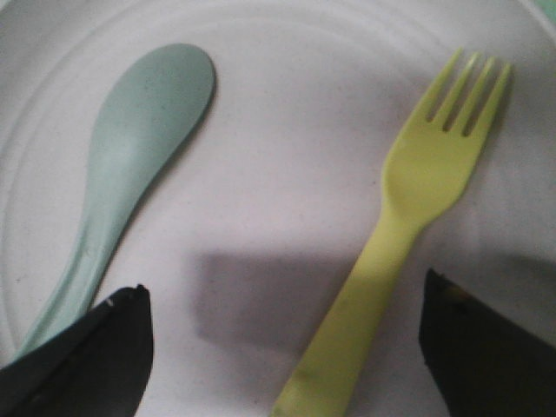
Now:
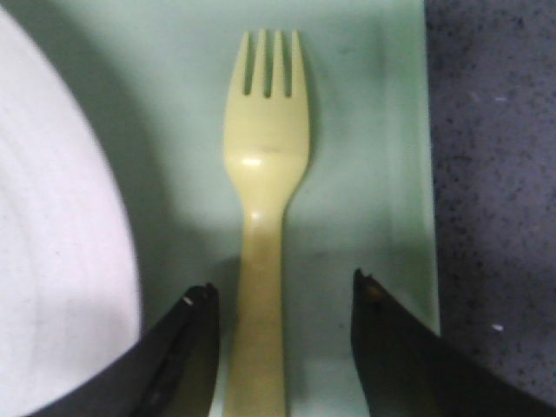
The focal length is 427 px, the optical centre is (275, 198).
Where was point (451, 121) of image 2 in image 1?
out of view
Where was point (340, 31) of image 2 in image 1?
out of view
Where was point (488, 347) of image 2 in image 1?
out of view
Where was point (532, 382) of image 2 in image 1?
out of view
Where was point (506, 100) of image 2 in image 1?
out of view
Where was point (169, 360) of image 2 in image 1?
on the gripper
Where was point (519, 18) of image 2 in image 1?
out of view
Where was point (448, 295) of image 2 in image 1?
out of view
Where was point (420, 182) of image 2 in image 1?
out of view
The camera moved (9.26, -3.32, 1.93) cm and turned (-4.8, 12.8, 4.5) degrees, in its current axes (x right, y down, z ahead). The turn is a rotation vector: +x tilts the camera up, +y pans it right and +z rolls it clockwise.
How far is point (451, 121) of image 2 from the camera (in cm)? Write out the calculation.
In image 1: out of view, so can't triangulate
Depth: about 13.9 cm
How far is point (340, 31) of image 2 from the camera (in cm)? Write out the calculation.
In image 1: out of view, so can't triangulate
Depth: about 13.5 cm
